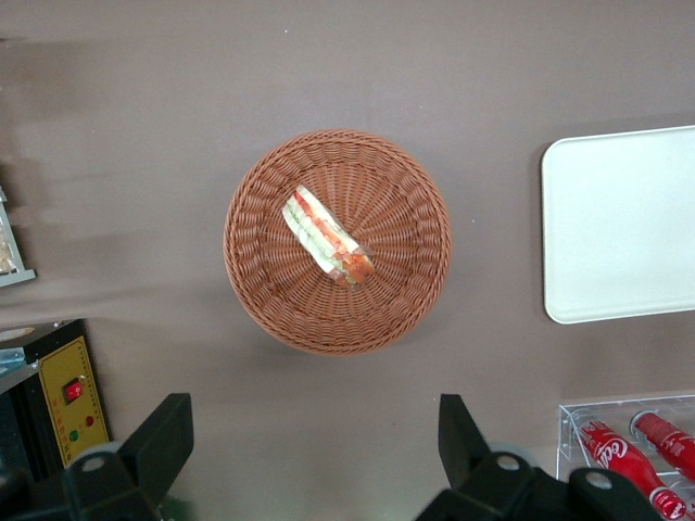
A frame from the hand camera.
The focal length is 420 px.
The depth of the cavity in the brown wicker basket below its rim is 1.8 inches.
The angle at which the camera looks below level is 81 deg.
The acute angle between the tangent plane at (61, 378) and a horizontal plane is 89 deg.
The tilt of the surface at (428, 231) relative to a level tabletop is 61 deg.
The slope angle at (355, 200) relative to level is 3 deg.
